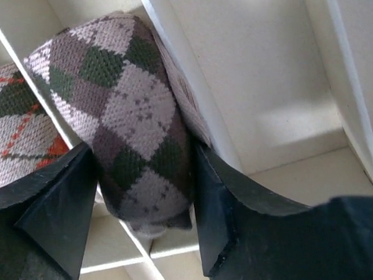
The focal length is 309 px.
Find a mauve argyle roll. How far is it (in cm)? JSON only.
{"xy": [125, 116], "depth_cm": 11.7}
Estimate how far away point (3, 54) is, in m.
0.18
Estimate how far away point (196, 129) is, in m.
0.12
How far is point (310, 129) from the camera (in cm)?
16.3
